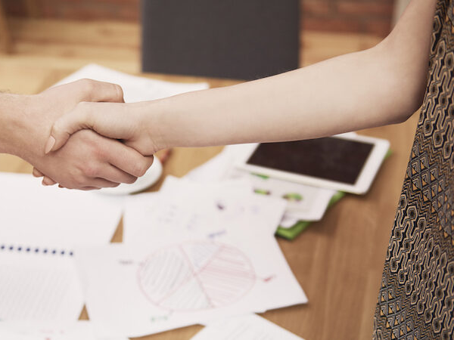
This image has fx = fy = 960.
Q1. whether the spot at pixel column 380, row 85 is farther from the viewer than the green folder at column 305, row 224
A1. no

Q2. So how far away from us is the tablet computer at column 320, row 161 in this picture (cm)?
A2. 160

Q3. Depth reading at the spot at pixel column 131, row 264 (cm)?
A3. 143

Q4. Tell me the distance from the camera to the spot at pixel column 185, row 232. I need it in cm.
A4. 148

